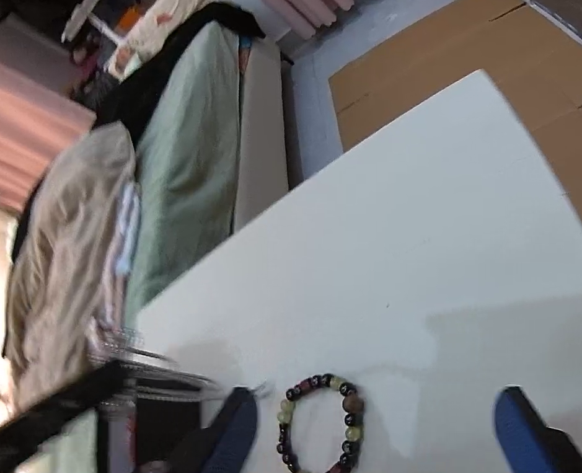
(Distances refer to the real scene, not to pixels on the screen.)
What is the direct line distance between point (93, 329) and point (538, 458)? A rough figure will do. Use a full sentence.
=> From point (93, 329) to point (538, 458) it is 55 centimetres.
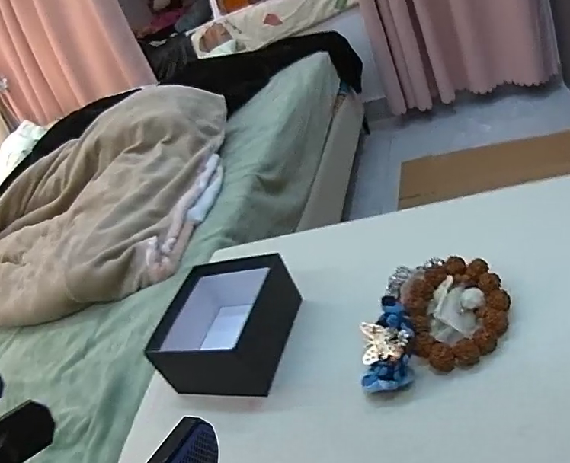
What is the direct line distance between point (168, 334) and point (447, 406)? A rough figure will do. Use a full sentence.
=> From point (168, 334) to point (447, 406) it is 26 centimetres.
